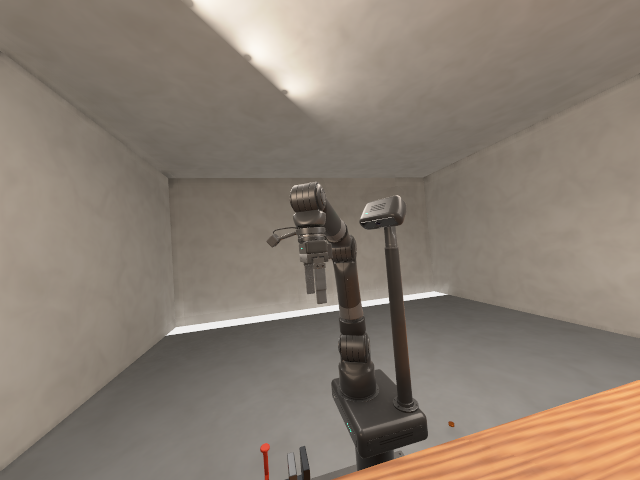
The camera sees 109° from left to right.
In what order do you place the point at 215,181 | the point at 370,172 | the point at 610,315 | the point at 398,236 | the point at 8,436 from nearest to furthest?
the point at 8,436
the point at 610,315
the point at 215,181
the point at 370,172
the point at 398,236

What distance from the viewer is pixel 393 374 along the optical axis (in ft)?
8.096

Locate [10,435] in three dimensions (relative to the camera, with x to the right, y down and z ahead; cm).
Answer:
(-233.2, 147.3, 171.6)

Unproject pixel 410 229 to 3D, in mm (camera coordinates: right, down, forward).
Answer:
(2480, -288, 6240)

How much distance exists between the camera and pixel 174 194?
4.951m

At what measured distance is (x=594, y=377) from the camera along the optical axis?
2.161 metres

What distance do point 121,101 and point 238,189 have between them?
2.800 m

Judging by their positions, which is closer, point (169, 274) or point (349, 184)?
point (169, 274)

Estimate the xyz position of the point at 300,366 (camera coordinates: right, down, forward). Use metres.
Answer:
(-0.239, 1.551, 2.791)

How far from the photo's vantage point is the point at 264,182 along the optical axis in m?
5.407

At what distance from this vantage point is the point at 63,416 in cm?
215.1

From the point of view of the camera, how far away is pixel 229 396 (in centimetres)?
230.5

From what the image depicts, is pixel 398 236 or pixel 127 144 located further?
pixel 398 236

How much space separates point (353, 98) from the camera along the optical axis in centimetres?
275.6

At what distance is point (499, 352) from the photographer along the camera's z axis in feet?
9.042

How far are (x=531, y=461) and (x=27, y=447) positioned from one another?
332.8cm

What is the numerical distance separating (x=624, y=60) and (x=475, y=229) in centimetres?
301.0

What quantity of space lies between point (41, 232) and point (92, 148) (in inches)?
50.34

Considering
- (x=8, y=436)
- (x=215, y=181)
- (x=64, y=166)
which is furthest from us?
(x=215, y=181)

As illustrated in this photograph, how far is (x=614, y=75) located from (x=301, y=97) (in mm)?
3729

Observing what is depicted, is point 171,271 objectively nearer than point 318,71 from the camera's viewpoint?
No

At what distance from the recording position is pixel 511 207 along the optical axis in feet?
13.760

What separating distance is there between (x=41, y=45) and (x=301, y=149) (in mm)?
2922
